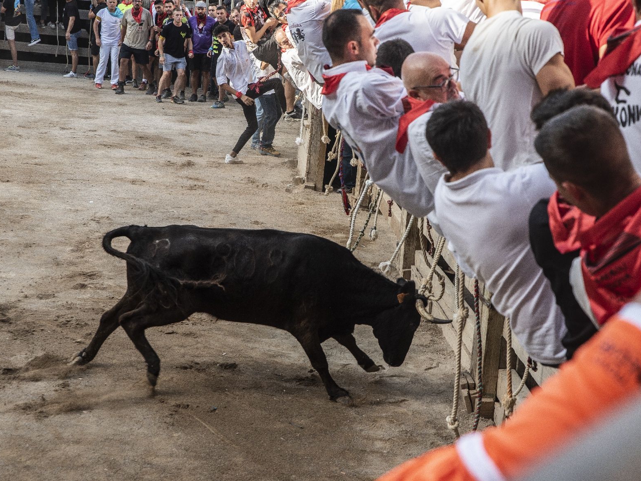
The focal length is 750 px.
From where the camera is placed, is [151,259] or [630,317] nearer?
[630,317]

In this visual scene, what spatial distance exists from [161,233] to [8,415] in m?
1.36

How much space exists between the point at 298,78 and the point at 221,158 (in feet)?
7.59

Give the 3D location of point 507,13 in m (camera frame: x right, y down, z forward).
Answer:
(0.69, -0.83, 2.75)

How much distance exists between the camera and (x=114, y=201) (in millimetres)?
8287

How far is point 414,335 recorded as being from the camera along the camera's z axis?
5571 millimetres

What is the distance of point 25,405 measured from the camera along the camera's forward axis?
13.3 ft

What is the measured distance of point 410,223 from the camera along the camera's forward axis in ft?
15.9

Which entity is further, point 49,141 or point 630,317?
point 49,141

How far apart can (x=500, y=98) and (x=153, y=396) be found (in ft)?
8.73

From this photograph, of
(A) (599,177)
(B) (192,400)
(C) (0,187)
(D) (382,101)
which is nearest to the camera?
(A) (599,177)

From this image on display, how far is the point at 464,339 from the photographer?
4.78 metres

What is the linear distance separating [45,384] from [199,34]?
13.1 metres

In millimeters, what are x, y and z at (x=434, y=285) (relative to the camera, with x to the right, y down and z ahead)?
(862, 339, 5659)

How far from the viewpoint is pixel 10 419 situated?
3.88 meters

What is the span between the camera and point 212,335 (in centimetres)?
526

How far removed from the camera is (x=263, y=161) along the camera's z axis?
36.9ft

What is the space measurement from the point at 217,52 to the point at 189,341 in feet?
35.8

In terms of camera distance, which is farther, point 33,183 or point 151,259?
point 33,183

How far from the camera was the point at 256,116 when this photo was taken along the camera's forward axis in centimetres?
1129

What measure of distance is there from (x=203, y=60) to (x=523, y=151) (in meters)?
14.5

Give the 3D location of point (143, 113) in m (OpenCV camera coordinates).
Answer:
(-3.42, -2.45, 14.37)

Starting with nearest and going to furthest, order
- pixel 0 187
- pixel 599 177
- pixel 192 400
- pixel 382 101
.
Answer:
pixel 599 177 → pixel 382 101 → pixel 192 400 → pixel 0 187
